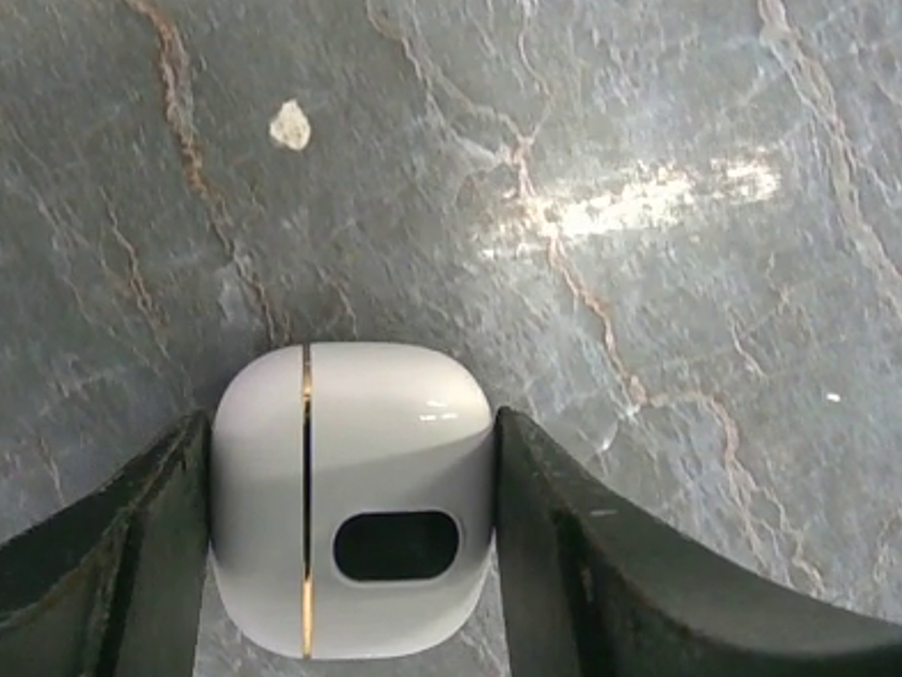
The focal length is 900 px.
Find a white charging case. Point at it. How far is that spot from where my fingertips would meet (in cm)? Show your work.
Where the fingertips would meet: pixel (356, 431), depth ≈ 14.9 cm
White charging case: pixel (354, 494), depth ≈ 13.5 cm
Forward = object depth − fingertip depth = 13.5 − 14.9 = -1.4 cm
Right of the fingertips ≈ 0.0 cm
Down from the fingertips ≈ 0.8 cm
Distance = √(forward² + right² + down²) = √((-1.4)² + 0.0² + 0.8²) = 1.6 cm
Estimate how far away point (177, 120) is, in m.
0.137
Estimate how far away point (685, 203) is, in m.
0.148
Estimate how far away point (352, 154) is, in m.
0.141
